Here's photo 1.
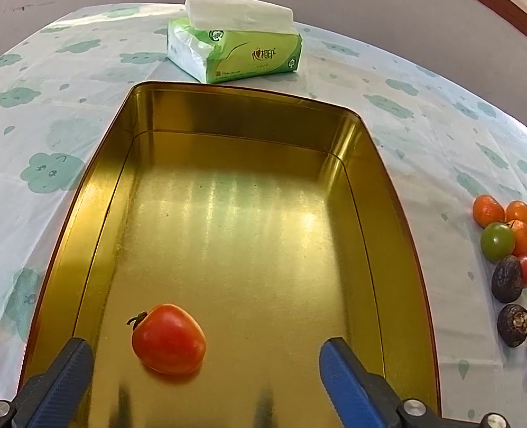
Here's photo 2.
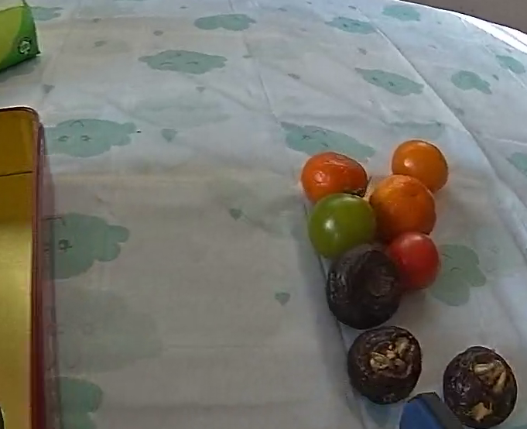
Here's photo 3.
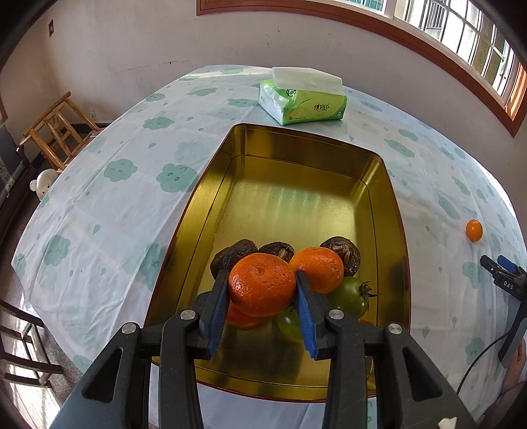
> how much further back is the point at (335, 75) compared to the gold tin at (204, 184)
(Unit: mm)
420
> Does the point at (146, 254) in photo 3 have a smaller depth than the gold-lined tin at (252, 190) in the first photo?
yes
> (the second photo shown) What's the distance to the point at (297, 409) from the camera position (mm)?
192
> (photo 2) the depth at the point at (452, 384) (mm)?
198
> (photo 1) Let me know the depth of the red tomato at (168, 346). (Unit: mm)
128
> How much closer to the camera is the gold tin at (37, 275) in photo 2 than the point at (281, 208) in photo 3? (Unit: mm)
49
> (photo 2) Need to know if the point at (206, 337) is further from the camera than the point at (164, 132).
no
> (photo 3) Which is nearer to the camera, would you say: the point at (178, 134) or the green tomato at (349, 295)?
green tomato at (349, 295)
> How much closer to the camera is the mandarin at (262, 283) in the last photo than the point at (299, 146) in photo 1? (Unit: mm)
178
